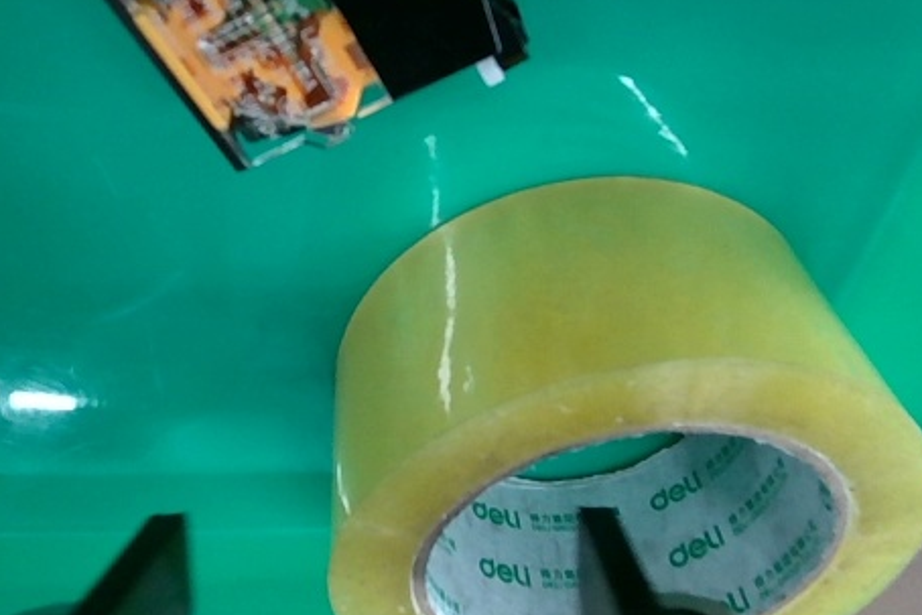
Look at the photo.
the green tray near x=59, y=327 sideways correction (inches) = left 2.6
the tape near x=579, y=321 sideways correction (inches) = right 1.3
